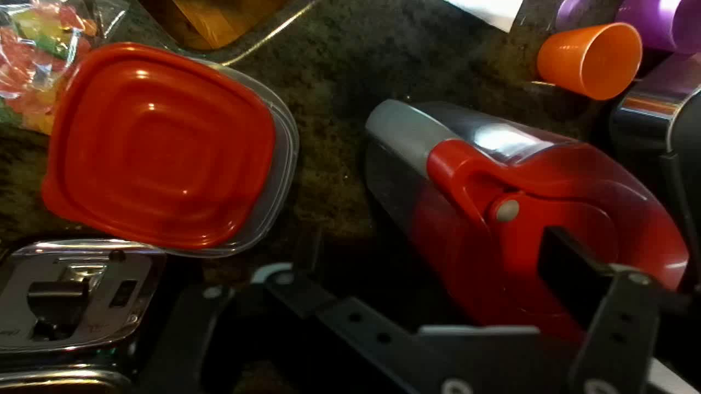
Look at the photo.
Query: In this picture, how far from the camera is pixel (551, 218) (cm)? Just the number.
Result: 24.7
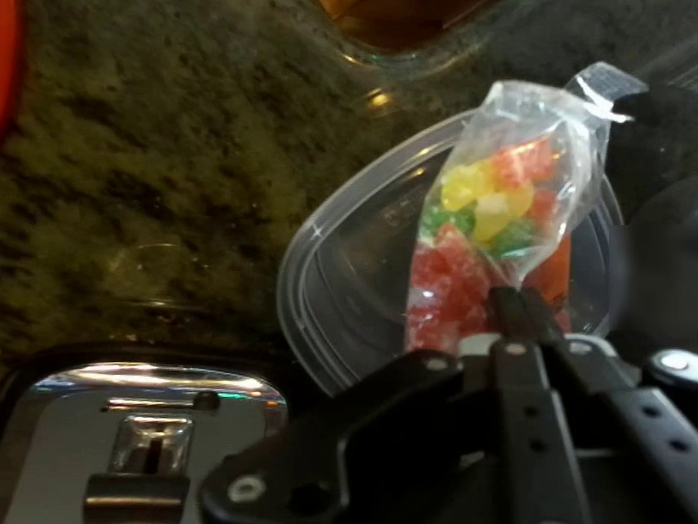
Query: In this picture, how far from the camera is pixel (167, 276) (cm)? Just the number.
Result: 34.0
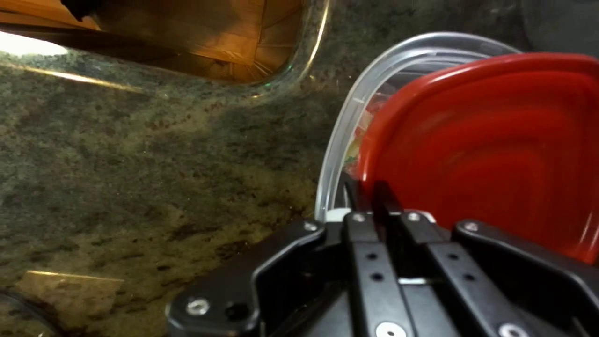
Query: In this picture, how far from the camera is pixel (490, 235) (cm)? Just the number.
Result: 11.6
